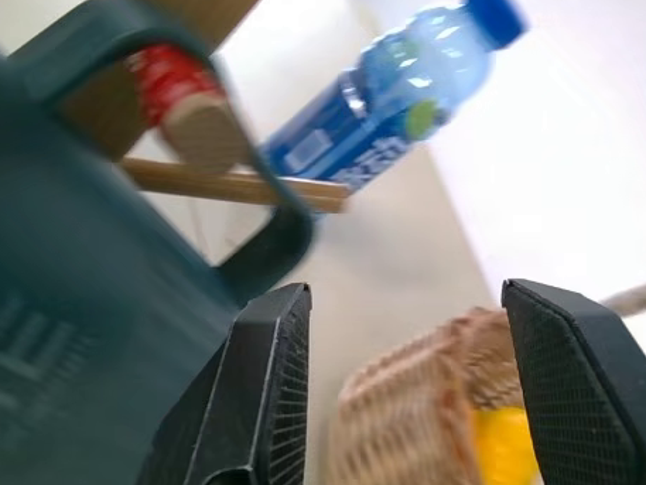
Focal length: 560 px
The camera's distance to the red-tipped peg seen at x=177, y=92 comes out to 9.8 cm.
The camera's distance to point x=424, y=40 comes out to 31.7 cm.
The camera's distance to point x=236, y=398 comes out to 6.5 cm.
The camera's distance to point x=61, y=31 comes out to 10.5 cm.
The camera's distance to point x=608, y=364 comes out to 6.5 cm.
